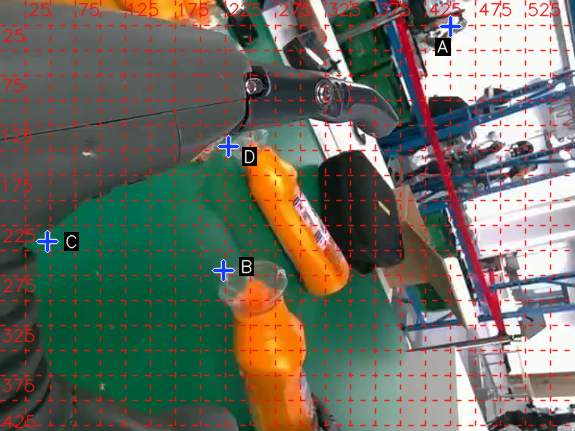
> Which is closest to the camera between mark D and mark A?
mark D
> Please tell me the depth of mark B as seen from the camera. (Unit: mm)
487
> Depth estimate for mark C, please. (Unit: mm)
315
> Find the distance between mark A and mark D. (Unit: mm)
3904
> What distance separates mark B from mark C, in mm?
212
